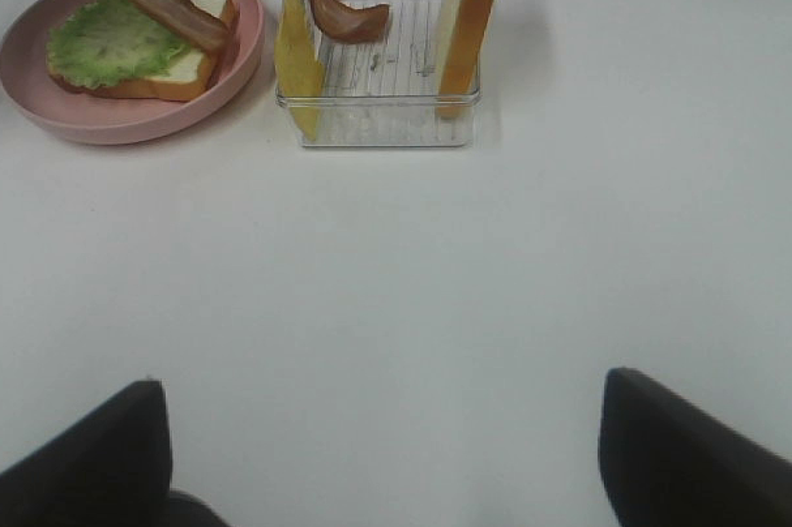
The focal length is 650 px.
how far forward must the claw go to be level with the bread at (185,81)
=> 38.1 cm
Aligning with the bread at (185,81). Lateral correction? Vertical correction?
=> left by 12.9 cm, up by 1.7 cm
